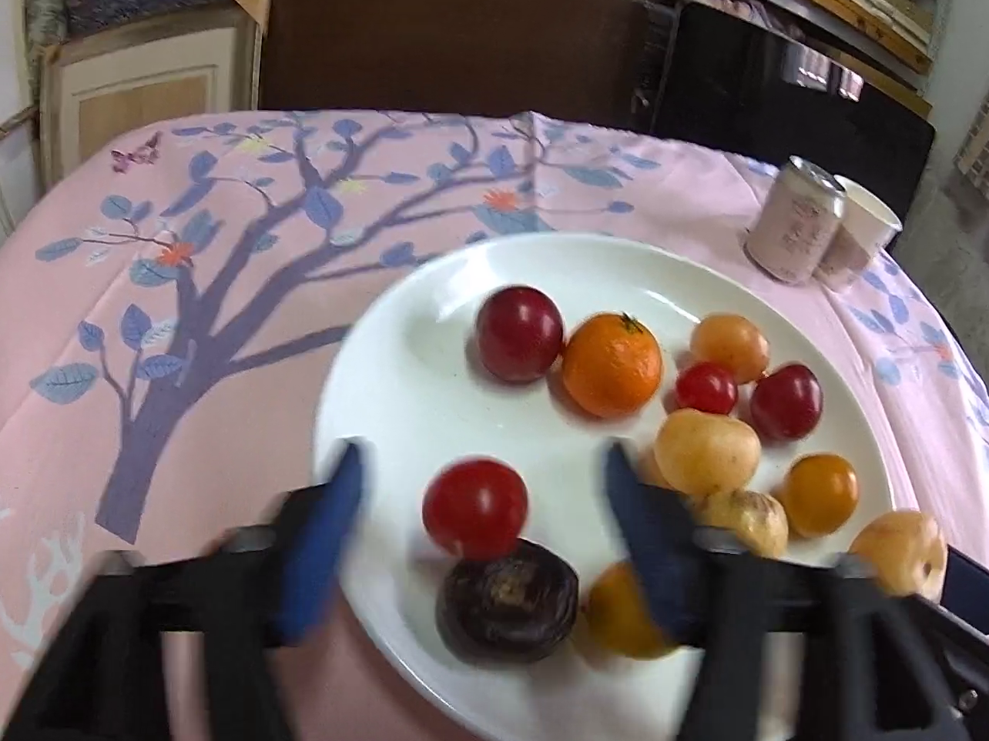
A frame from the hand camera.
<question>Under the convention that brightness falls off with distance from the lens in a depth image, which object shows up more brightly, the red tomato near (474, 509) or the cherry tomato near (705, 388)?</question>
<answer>The red tomato.</answer>
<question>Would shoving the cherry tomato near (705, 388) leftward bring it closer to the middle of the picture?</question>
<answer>Yes.</answer>
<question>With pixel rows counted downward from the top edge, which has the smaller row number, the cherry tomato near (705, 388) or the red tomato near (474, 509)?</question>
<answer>The cherry tomato.</answer>
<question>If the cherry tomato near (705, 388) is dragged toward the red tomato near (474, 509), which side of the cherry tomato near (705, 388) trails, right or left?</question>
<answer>Right.</answer>
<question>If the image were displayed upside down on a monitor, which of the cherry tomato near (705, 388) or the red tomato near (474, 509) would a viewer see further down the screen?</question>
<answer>The cherry tomato.</answer>
